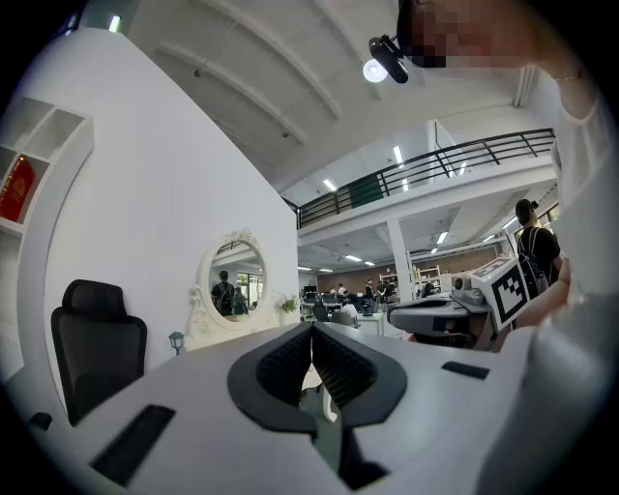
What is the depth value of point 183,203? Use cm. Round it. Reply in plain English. Point 183,203 has a depth from the camera of 75 centimeters.
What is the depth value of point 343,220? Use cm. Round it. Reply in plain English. Point 343,220 has a depth from the camera of 347 centimeters.
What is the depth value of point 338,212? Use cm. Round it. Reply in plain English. Point 338,212 has a depth from the camera of 383 centimeters.
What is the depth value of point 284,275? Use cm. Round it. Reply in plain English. Point 284,275 has a depth from the camera of 137 centimeters.
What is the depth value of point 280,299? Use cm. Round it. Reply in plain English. Point 280,299 has a depth from the camera of 122 centimeters.
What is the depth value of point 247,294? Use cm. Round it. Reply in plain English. Point 247,294 has a depth from the camera of 101 centimeters.
